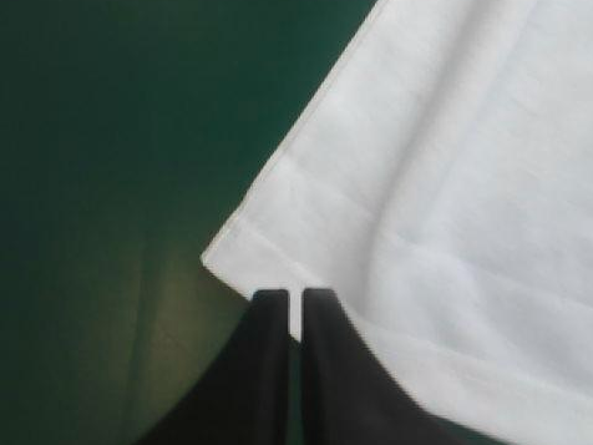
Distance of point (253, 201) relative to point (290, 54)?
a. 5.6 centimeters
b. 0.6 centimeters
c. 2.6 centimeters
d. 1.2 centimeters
a
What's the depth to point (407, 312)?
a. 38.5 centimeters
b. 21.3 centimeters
b
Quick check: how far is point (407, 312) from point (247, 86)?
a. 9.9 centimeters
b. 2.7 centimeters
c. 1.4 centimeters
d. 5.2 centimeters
a
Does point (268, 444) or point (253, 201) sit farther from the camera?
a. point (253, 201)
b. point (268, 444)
a
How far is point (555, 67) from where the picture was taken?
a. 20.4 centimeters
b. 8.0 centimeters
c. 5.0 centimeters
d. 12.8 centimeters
a
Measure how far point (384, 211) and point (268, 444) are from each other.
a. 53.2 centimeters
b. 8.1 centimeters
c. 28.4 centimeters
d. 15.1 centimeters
d
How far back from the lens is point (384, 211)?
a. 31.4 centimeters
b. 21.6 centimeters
b
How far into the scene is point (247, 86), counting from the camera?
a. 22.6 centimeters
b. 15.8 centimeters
a
